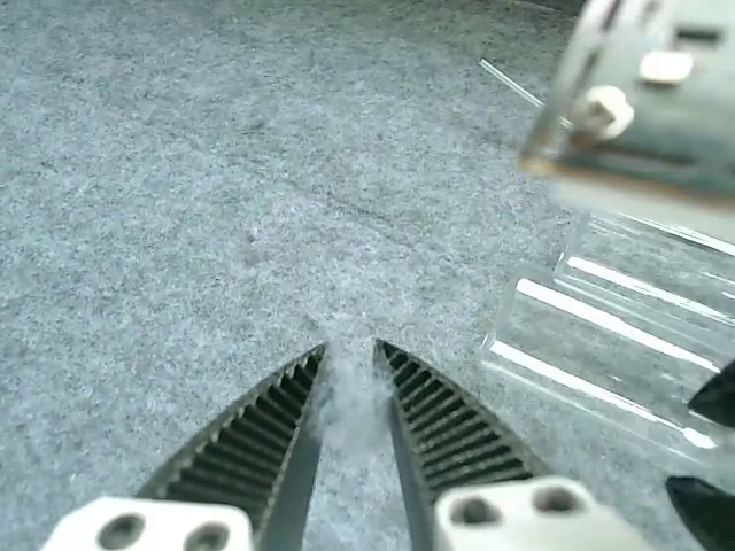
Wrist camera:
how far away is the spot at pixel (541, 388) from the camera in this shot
19.4 cm
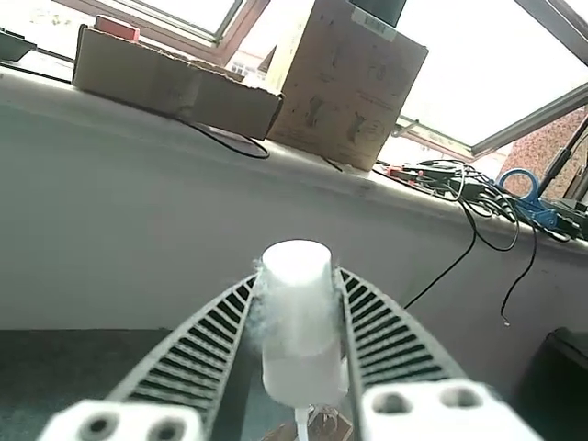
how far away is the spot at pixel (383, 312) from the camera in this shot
10.3 cm
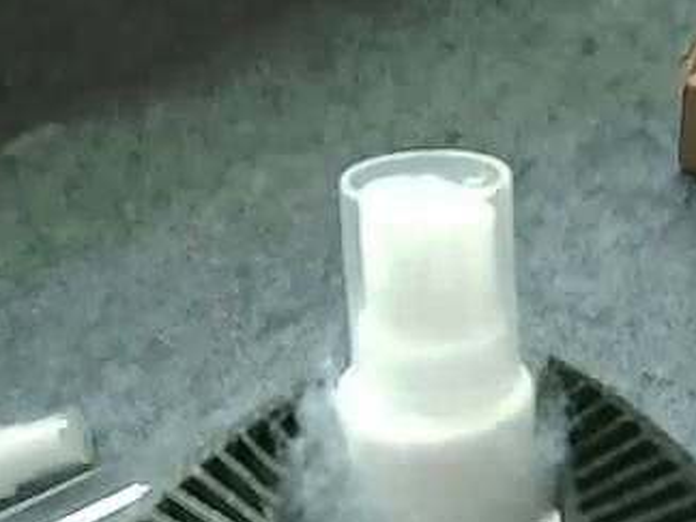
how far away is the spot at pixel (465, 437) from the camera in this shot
10.7 cm
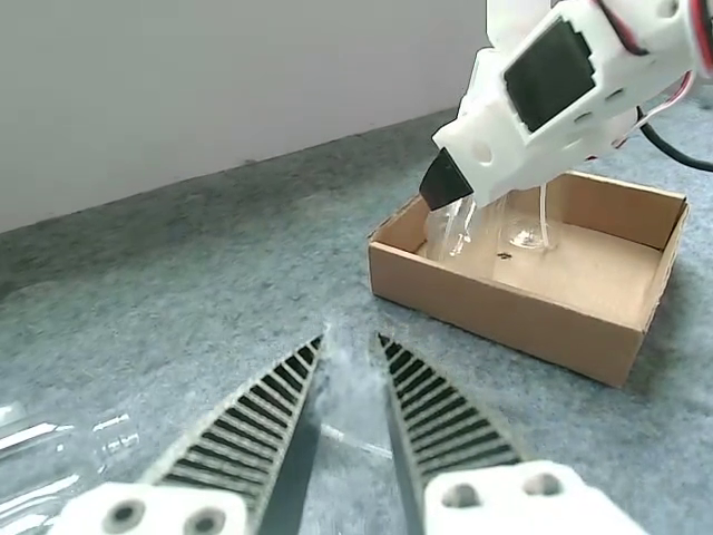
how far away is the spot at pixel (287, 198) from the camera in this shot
43.1 cm
